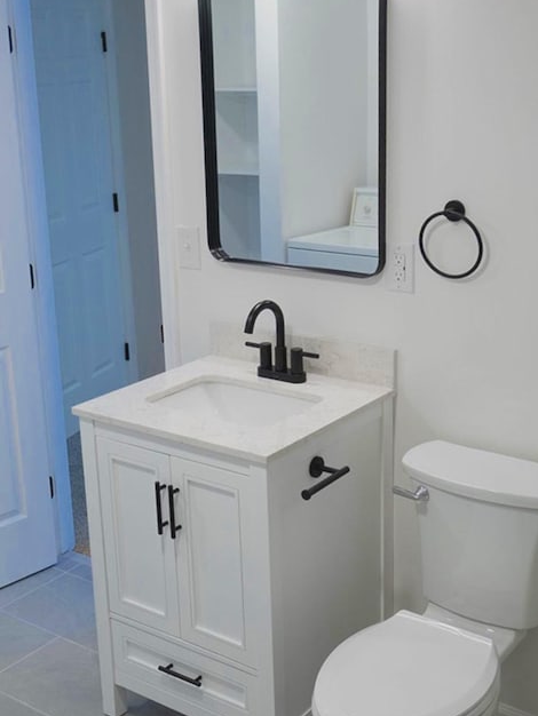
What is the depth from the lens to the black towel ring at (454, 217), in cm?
238.9
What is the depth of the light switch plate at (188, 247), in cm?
290.2
